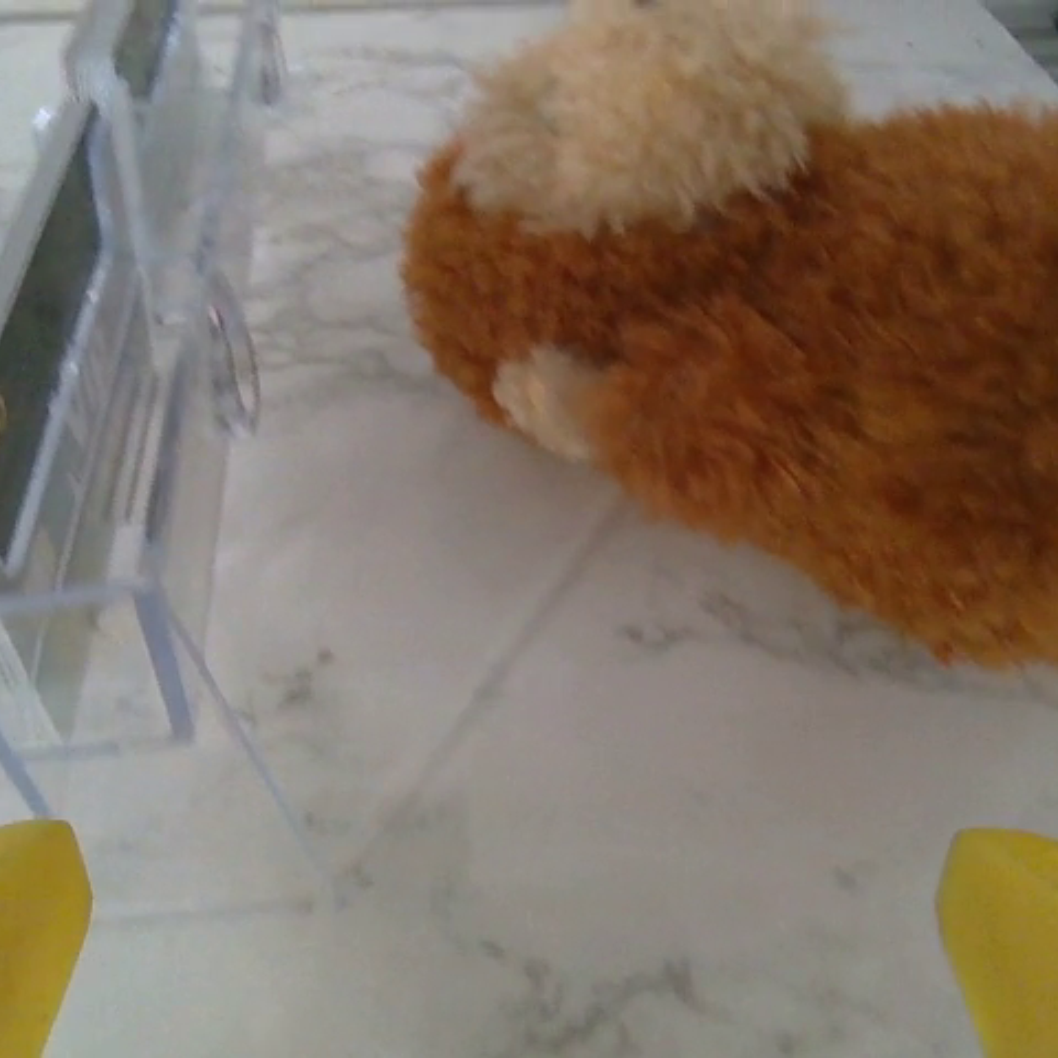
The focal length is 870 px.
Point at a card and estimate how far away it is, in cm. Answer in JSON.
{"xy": [23, 375], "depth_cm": 10.3}
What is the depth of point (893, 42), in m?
0.372
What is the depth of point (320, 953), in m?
0.149
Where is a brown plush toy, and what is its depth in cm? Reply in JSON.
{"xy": [838, 331], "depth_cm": 14.0}
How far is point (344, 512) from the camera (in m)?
0.211
